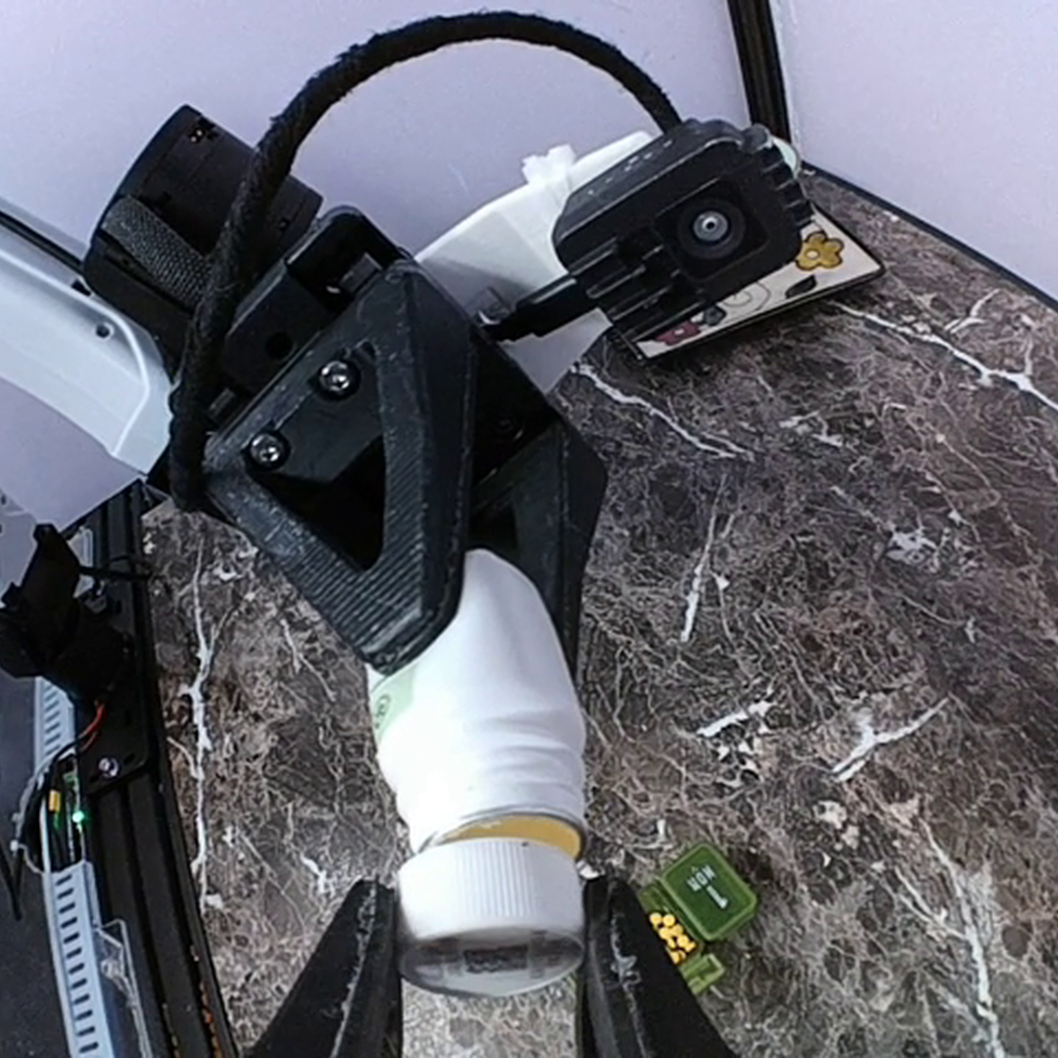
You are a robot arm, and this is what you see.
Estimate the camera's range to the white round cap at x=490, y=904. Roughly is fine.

About 80 millimetres.

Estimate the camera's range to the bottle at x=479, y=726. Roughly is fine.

About 96 millimetres.

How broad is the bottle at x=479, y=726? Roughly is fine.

About 26 millimetres.

